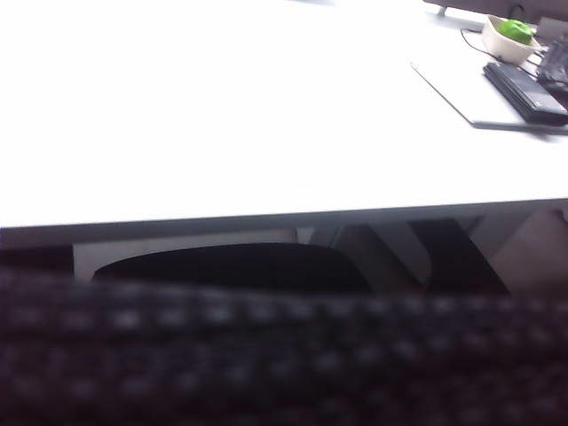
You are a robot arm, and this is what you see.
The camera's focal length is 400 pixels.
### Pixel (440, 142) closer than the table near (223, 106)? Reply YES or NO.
NO

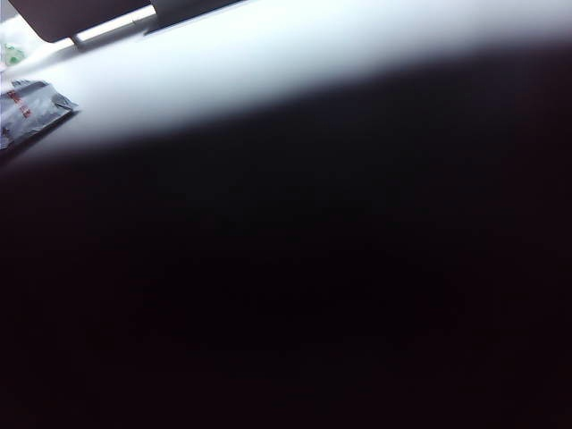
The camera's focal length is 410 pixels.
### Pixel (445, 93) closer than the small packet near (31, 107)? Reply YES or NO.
YES

